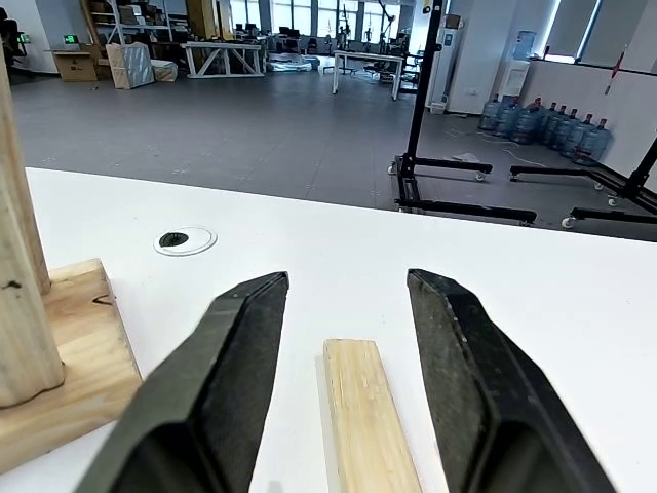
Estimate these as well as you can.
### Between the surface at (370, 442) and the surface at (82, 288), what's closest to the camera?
surface at (370, 442)

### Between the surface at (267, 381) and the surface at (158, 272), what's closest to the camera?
surface at (267, 381)

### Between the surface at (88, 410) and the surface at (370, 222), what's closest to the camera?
surface at (88, 410)

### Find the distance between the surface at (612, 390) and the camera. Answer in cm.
22.1

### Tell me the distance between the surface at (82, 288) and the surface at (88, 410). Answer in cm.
11.1

